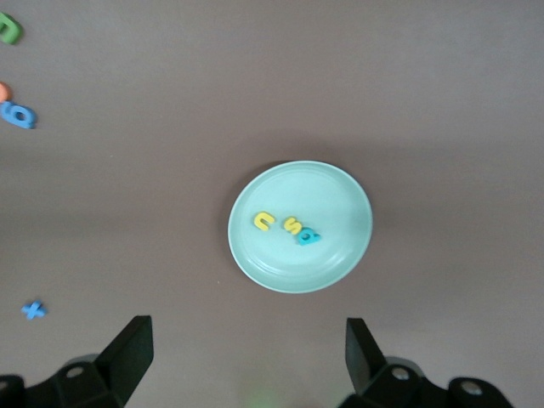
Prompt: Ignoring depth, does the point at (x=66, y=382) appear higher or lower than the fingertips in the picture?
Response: Lower.

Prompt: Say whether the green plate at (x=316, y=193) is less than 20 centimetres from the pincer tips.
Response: No.

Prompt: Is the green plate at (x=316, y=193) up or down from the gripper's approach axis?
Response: Up.

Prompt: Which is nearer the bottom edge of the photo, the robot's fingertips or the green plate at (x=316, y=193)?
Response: The robot's fingertips.

